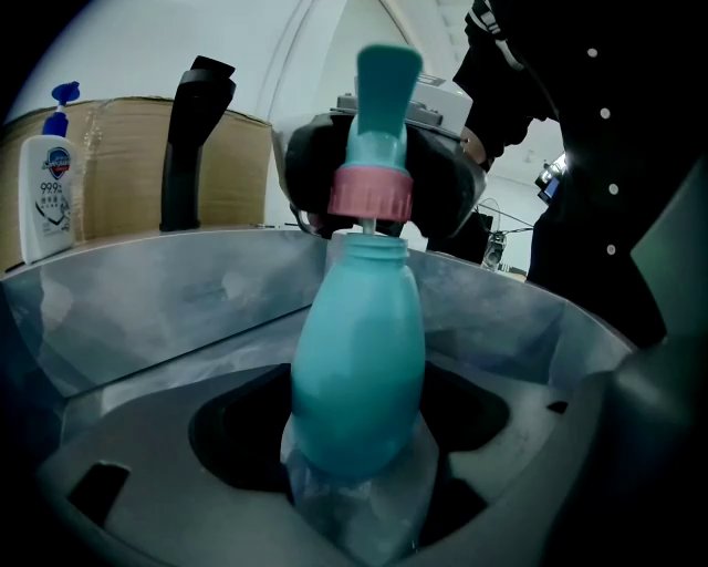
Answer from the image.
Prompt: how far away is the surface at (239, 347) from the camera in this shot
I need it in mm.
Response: around 172 mm

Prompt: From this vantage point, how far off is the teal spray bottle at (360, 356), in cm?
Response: around 5.5 cm

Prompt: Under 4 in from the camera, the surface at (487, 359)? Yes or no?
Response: no

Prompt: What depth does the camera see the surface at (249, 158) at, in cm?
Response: around 23.1 cm

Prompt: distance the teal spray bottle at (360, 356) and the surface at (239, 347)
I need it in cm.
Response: around 19.1 cm

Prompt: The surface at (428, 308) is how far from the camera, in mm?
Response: around 210 mm

